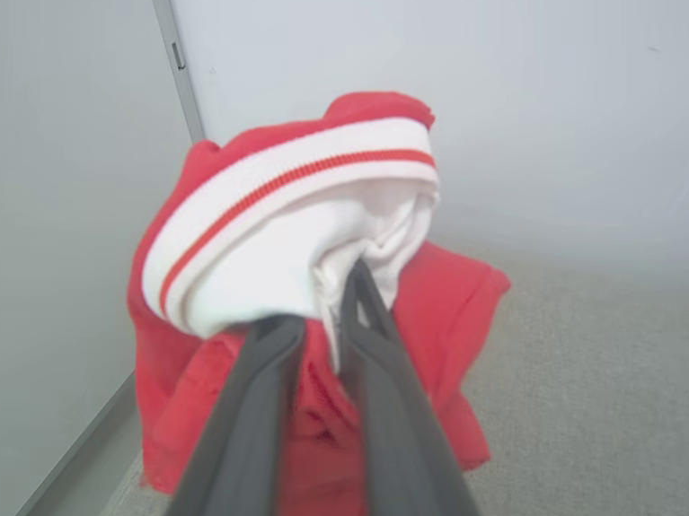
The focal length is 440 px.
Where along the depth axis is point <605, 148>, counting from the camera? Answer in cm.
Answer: About 48.0 centimetres
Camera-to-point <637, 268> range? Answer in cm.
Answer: About 55.0 centimetres
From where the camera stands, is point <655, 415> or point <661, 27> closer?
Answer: Point <655, 415>
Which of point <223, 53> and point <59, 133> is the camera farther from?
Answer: Point <223, 53>
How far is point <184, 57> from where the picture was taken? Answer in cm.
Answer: About 63.4 centimetres
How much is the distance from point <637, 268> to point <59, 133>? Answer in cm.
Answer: About 69.8 centimetres
